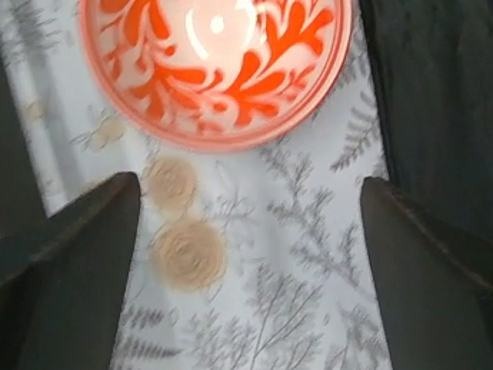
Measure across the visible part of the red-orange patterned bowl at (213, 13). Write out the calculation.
Real size ≈ 11.3 cm
Opposite edges: (80, 13), (352, 13)
Size in the image = 352 − 80 = 272 px
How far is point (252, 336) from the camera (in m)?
0.309
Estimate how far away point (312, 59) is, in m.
0.256
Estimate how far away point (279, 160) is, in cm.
29.9
